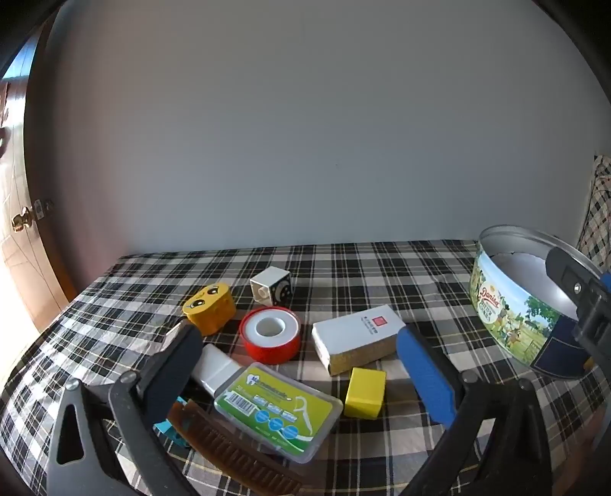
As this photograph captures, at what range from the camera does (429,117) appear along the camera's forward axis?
28.6 cm

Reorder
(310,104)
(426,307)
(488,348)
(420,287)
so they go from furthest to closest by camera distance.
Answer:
1. (310,104)
2. (420,287)
3. (426,307)
4. (488,348)

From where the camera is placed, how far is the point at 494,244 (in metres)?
0.27

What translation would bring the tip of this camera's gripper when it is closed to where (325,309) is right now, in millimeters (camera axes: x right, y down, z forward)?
(31, 19, 126)

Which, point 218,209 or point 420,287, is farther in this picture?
point 218,209

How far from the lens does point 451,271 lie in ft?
0.96

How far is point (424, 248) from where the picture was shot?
360 mm

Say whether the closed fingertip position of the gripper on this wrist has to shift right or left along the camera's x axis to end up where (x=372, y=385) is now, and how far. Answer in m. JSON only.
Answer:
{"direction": "right", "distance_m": 0.049}

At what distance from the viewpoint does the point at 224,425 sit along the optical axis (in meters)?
0.14

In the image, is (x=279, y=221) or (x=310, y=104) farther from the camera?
(x=279, y=221)

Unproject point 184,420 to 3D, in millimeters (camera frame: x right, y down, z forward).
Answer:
(-72, 100, 108)

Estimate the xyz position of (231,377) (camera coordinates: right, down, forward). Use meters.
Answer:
(-0.051, 0.090, 0.159)

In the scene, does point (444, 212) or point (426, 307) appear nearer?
point (426, 307)

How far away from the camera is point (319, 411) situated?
12.6 cm

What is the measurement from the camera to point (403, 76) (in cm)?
25.9

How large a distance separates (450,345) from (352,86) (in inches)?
14.73

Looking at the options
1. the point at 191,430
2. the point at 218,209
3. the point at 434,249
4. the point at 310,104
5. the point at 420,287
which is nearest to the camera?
the point at 191,430

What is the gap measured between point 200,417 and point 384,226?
0.38 meters

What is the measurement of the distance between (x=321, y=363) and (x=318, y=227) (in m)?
0.26

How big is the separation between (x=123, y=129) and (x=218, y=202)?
29.2 cm

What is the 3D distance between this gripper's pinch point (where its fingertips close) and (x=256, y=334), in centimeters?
8.2

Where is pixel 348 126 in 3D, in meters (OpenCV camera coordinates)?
(0.078, -0.211, 0.315)

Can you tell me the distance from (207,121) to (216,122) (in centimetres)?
1.9

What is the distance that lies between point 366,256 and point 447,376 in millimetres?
300

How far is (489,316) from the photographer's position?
181mm

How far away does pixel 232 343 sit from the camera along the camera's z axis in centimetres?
21.7

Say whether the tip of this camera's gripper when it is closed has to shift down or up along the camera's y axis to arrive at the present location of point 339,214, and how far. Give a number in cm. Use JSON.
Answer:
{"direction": "up", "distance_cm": 11.3}
